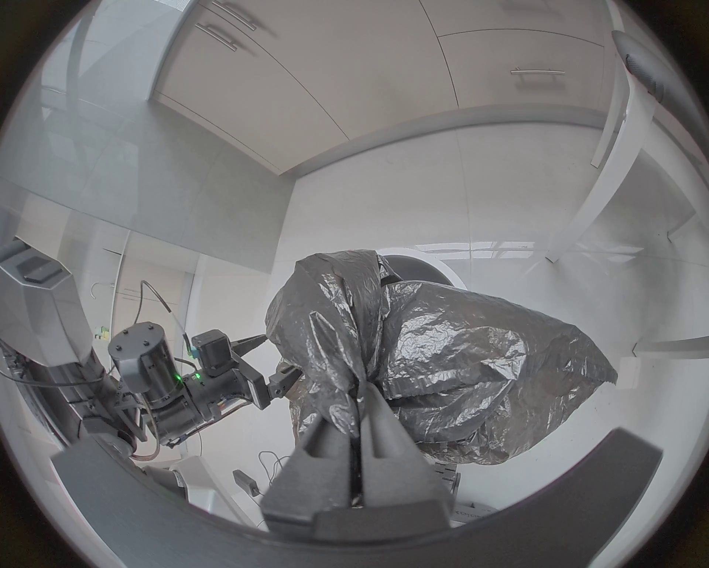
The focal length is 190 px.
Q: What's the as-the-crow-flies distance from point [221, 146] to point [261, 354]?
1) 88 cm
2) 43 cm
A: 1
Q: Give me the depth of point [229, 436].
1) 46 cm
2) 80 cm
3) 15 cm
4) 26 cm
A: 2
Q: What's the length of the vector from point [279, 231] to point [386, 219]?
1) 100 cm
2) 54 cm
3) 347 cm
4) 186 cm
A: 2
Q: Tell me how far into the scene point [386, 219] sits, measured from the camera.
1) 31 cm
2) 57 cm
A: 2
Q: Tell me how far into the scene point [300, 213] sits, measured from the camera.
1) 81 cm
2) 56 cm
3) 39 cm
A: 1
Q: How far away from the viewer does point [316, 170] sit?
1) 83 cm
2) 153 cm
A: 1
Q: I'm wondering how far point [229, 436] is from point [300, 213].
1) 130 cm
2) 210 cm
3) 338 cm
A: 1
